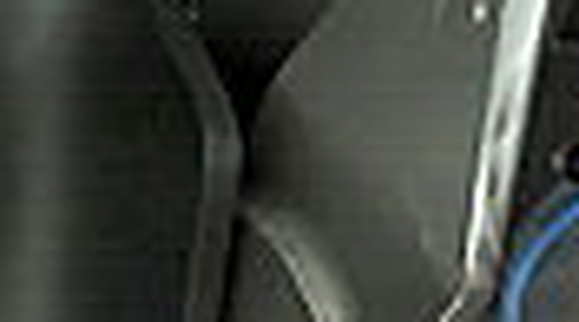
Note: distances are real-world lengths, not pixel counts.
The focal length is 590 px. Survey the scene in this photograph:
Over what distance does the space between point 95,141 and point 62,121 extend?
0.01 meters

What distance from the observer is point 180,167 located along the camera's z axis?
0.478 ft

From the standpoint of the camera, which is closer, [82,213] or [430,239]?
[430,239]

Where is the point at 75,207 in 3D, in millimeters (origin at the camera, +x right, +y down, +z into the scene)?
(-58, 12, 158)

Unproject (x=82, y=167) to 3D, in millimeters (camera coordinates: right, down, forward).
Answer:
(-55, 2, 156)

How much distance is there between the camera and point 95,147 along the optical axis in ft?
0.51

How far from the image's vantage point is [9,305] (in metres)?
0.16

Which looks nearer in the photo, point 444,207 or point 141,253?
point 444,207

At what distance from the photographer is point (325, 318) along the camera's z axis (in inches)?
5.41

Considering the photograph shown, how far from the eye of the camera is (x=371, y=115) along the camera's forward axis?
13.8 cm

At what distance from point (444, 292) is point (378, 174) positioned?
0.03 m

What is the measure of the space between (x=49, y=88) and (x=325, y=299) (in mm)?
90

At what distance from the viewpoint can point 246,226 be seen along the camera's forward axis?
15.4 cm

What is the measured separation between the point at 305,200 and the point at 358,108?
0.03m

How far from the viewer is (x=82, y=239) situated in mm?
158

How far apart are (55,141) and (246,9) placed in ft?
0.33

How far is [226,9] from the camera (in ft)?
0.73

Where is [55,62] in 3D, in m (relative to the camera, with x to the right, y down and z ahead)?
(-0.062, -0.026, 0.154)

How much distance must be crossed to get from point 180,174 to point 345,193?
1.60 inches

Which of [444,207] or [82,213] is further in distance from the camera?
[82,213]

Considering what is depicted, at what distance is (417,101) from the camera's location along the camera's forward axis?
13.2 centimetres
